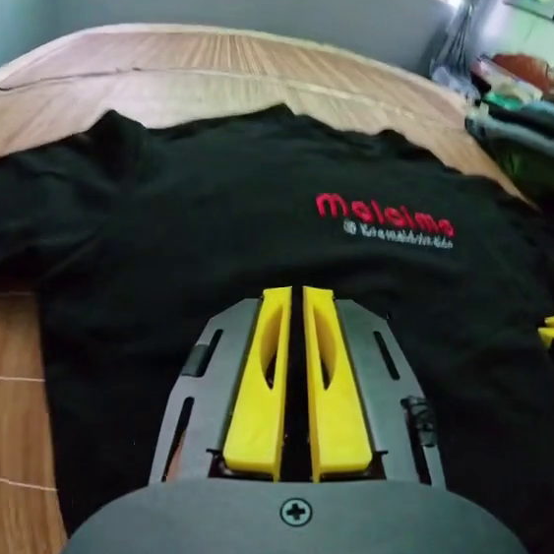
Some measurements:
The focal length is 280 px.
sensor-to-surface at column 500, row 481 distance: 0.174 meters
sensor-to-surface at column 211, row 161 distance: 0.375 meters
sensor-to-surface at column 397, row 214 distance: 0.395 meters
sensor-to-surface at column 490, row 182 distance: 0.579 meters
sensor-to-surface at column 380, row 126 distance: 0.642 meters
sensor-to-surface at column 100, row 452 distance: 0.152 meters
